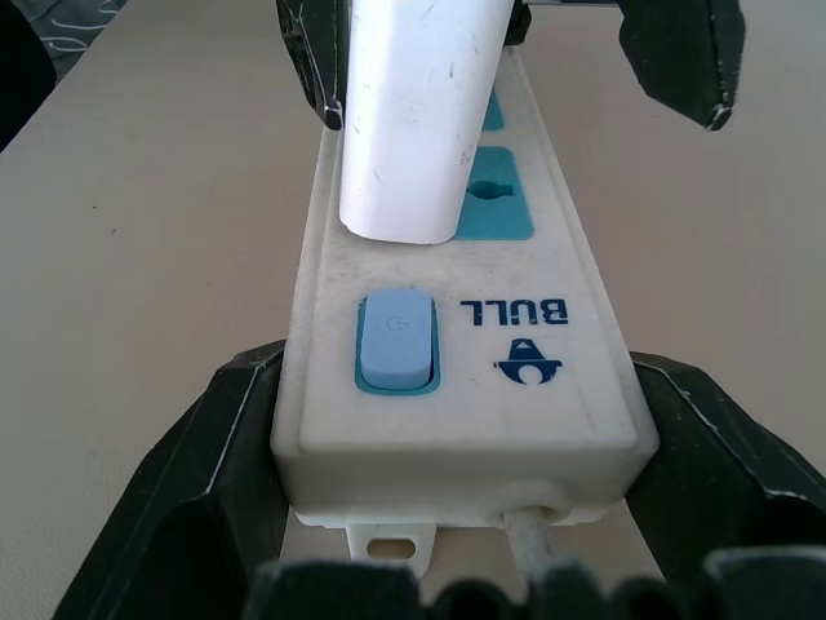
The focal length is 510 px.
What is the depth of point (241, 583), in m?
0.062
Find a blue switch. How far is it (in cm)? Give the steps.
Position in the image: (396, 328)
Opposite edges: (362, 339), (431, 339)
Apparent size = 431 - 362 = 69 px
Physical size ≈ 1.1 cm
Distance from the camera = focal length × physical size / apparent size = 510 × 1.1 / 69 = 8.1 cm
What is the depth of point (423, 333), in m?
0.079
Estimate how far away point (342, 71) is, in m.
0.083
